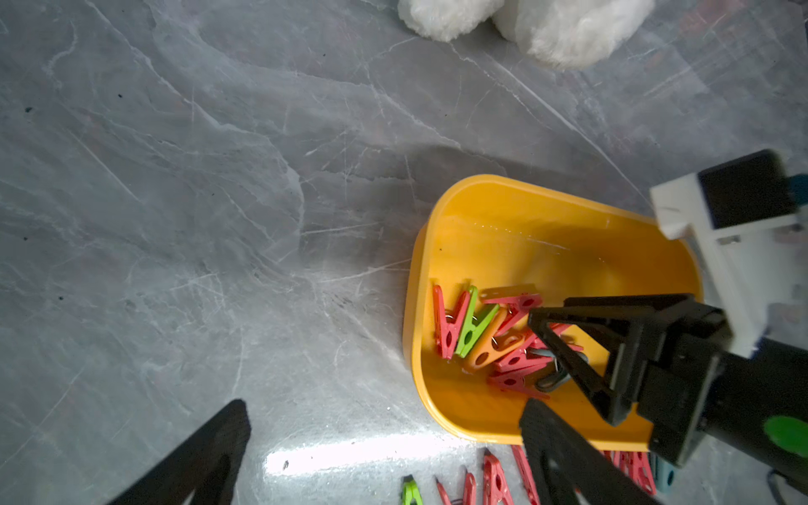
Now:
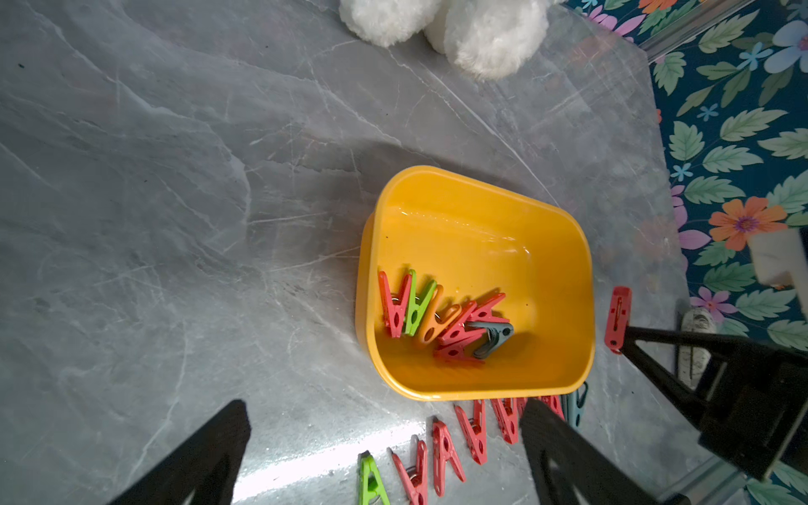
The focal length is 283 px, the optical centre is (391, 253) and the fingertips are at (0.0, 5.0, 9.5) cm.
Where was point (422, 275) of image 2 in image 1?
[482, 292]
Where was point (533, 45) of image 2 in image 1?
[634, 22]
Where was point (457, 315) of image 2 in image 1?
[517, 345]
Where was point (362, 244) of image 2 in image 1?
[413, 257]
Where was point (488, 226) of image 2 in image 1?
[561, 239]
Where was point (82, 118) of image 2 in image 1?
[164, 139]
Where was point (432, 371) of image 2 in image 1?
[485, 400]
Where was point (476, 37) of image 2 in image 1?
[556, 20]
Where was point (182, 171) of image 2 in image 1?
[243, 184]
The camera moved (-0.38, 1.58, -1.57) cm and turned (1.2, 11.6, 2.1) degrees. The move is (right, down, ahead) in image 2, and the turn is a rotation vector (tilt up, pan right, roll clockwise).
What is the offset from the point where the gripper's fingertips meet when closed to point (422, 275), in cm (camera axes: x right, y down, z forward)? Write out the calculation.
In image 1: (482, 292)
Lens distortion: small
Without the rotation = (482, 292) rotated by (-1.2, -11.6, -2.1) degrees = (423, 294)
Shift in y = 294 - 275 = 19 px
Pixels from centre = 294 - 253 = 41 px
Depth = (focal length × move down - pixels from centre × move ahead) / shift = (283 × 1.58 - 41 × (-1.57)) / 19 = (447.14 - (-64.37)) / 19 = 511.51 / 19 = 26.9 cm
Right of the camera ≈ 3.0 cm
Down from the camera ≈ 1.9 cm
From the fingertips = (right, down, depth) - fingertips = (3.0, 1.9, 26.9) - (0.0, 5.0, 9.5) = (3.0, -3.1, 17.4) cm
Between the fingers? no
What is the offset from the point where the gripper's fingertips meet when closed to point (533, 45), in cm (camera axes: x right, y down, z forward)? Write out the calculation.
In image 1: (634, 22)
Lens distortion: small
Without the rotation = (634, 22) rotated by (-1.2, -11.6, -2.1) degrees = (539, 54)
Shift in y = 54 - 45 = 9 px, too small to triangulate
Estimated depth ≈ 21.3 cm
Right of the camera ≈ 10.8 cm
Down from the camera ≈ -14.8 cm
From the fingertips = (right, down, depth) - fingertips = (10.8, -14.8, 21.3) - (0.0, 5.0, 9.5) = (10.8, -19.8, 11.8) cm
Between the fingers? no
